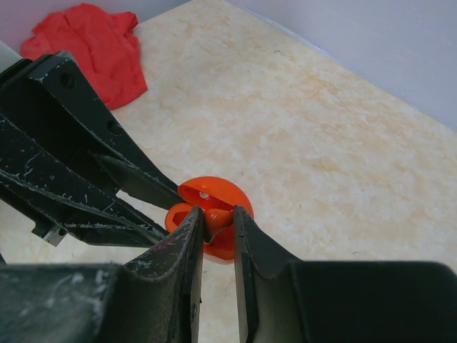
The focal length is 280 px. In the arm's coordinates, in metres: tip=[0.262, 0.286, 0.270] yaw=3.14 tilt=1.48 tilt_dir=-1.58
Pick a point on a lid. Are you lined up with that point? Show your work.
Lid: at (214, 187)
Spot straight below the gripper: (221, 211)
Offset right in the image ~ -0.003 m
Offset up in the image ~ 0.012 m
Image right, in the arm's axes = (cos(yaw), sin(yaw)) = (cos(3.14), sin(3.14)) = (-1.000, 0.002)
Image up, in the arm's axes = (-sin(yaw), cos(yaw)) = (-0.002, -1.000)
Move = offset right * image right + offset up * image up = -0.003 * (-1.000, 0.002) + 0.012 * (-0.002, -1.000) = (0.003, -0.012) m
Goal = tip + move = (0.262, 0.286) + (0.003, -0.012) = (0.265, 0.274) m
Distance to move = sqrt(0.003**2 + (-0.012)**2) = 0.012 m
Lined up (within 0.02 m)? 0.012 < 0.02, so yes
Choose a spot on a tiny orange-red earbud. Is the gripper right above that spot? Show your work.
Tiny orange-red earbud: at (218, 217)
Spot straight below the gripper: (221, 211)
Offset right in the image ~ -0.001 m
Offset up in the image ~ -0.005 m
Image right, in the arm's axes = (cos(yaw), sin(yaw)) = (cos(3.14), sin(3.14)) = (-1.000, 0.002)
Image up, in the arm's axes = (-sin(yaw), cos(yaw)) = (-0.002, -1.000)
Move = offset right * image right + offset up * image up = -0.001 * (-1.000, 0.002) + (-0.005) * (-0.002, -1.000) = (0.001, 0.005) m
Goal = tip + move = (0.262, 0.286) + (0.001, 0.005) = (0.263, 0.291) m
Distance to move = sqrt(0.001**2 + 0.005**2) = 0.005 m
Lined up (within 0.02 m)? 0.005 < 0.02, so yes
